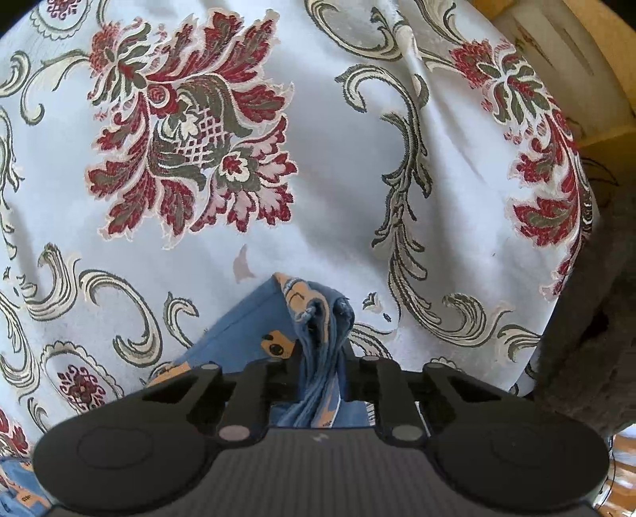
the point at (137, 185) depth from viewpoint: 15.5 cm
the point at (451, 414) observed depth: 6.5 cm
Distance (the point at (320, 162), the point at (370, 108)): 4.6 cm
the point at (451, 414)–the point at (161, 281) distance: 17.1 cm
camera-to-point at (320, 162) distance: 16.8 cm
the point at (161, 281) camera distance: 16.6 cm
farthest of the point at (370, 108) and the point at (240, 221): the point at (240, 221)
